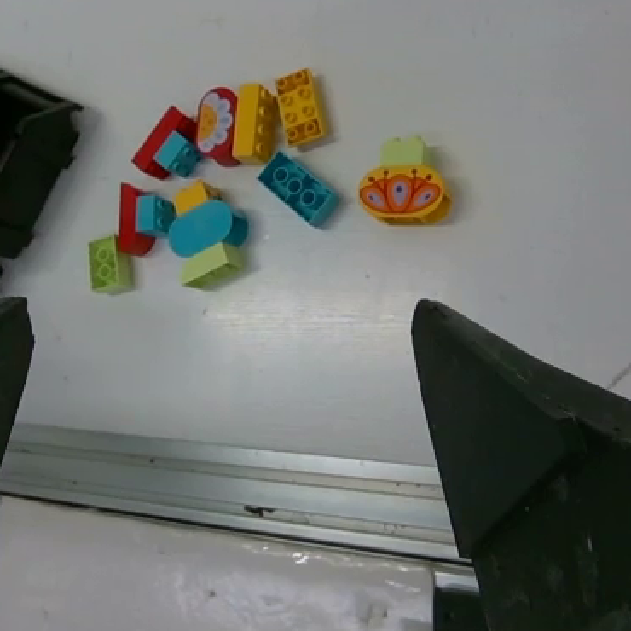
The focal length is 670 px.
| sideways alignment to the legos at column 200, row 227 | Left 3.3 centimetres. |
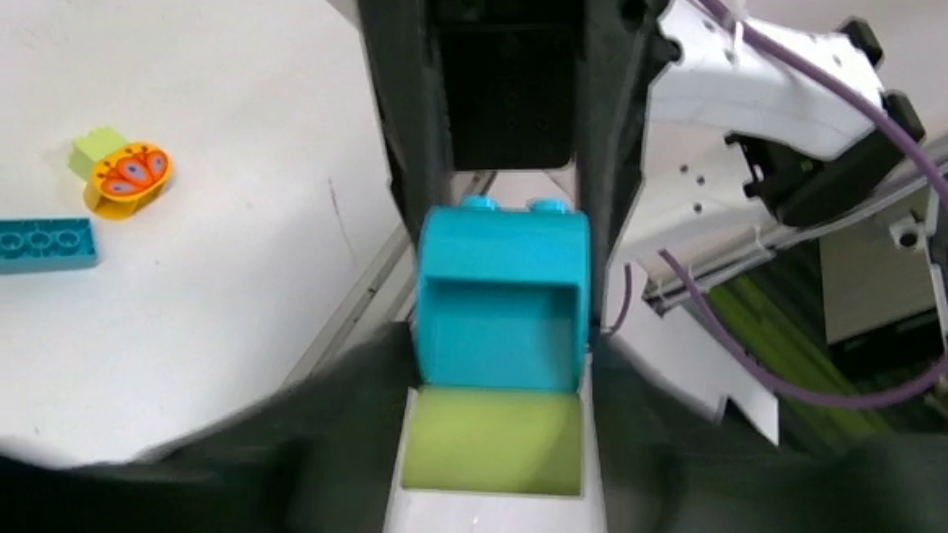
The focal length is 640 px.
| sideways alignment to the cyan lego at column 501, row 299 | Right 0.2 centimetres. |
